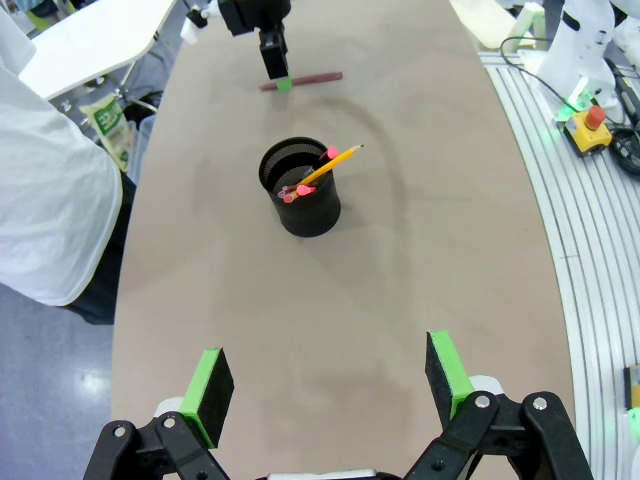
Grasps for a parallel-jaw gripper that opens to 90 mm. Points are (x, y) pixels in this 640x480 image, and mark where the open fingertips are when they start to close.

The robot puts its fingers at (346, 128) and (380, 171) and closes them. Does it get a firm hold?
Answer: No

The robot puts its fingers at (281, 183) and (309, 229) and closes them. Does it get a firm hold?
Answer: Yes

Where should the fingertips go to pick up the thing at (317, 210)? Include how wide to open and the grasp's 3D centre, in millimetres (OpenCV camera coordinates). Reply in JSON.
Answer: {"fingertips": [[295, 175], [346, 193]], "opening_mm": 61, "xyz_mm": [0, -70, 382]}

